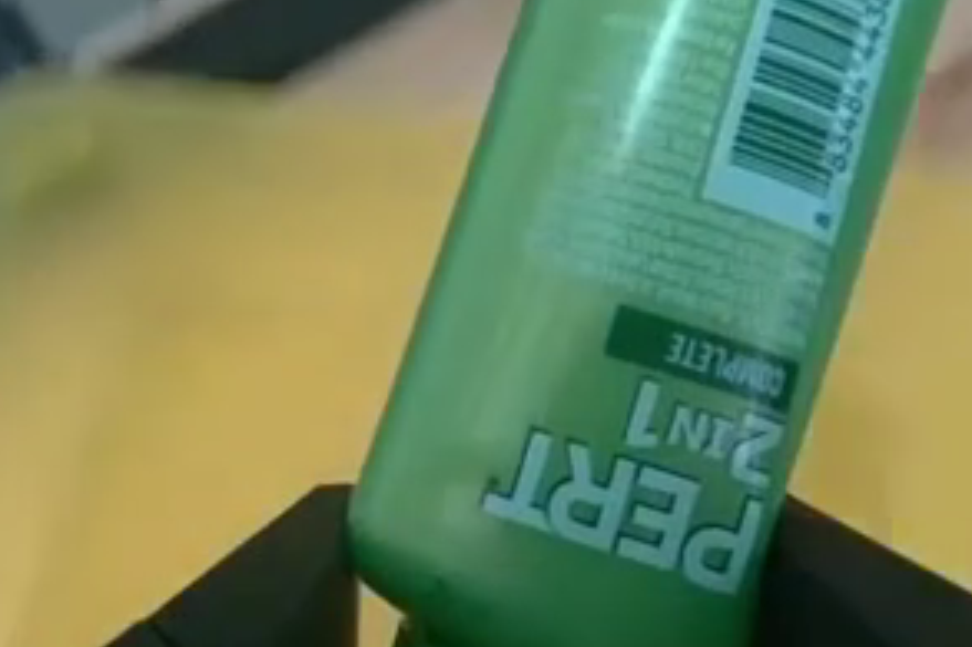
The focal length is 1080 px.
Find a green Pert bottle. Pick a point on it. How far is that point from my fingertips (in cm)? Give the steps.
Where the fingertips would meet: pixel (548, 517), depth ≈ 11.0 cm
Green Pert bottle: pixel (658, 253), depth ≈ 8.2 cm
Ahead = object depth - fingertip depth = 8.2 - 11.0 = -2.8 cm
Right of the fingertips ≈ 0.6 cm
Down from the fingertips ≈ -2.5 cm
Distance = sqrt(ahead^2 + right^2 + down^2) = sqrt((-2.8)^2 + 0.6^2 + (-2.5)^2) = 3.8 cm
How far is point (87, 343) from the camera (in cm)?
25.1
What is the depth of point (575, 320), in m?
0.083
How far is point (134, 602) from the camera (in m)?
0.223
